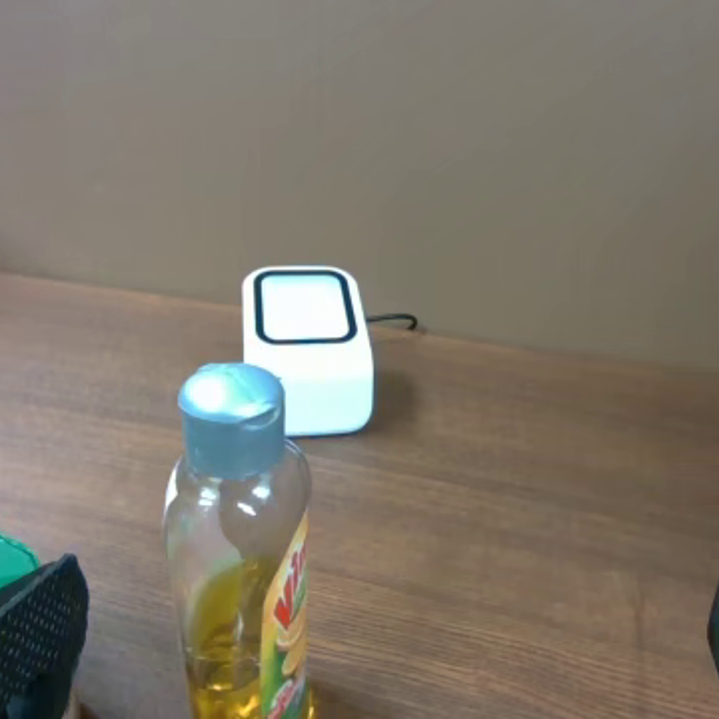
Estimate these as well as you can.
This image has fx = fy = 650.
In image terms, is the bottle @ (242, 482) left of the end effector? -> yes
How far forward must the end effector still travel before its fingertips come level with the bottle? Answer in cm. -> 9.1 cm
